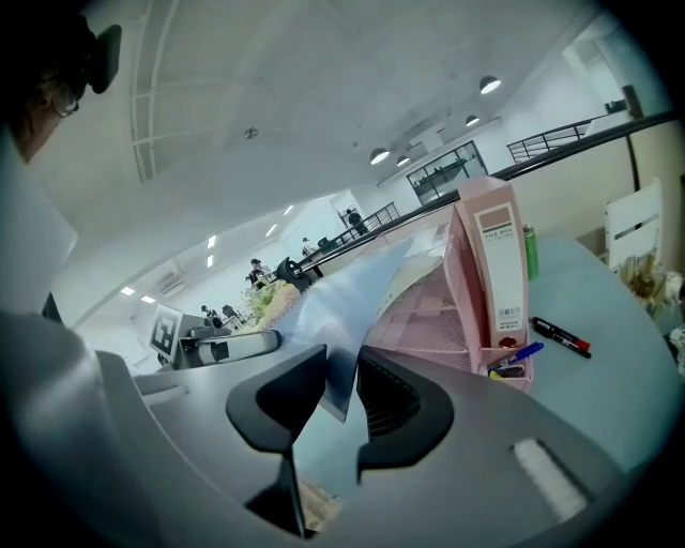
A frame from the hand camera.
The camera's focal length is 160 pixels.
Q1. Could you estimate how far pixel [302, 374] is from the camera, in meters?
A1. 0.079 m

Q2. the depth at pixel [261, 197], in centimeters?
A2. 262.1 cm

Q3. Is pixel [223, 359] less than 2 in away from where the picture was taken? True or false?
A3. false

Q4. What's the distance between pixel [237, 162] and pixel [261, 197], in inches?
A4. 30.7 in

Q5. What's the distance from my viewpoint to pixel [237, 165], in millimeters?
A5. 2212 mm

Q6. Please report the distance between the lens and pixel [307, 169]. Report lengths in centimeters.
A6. 332.7 cm

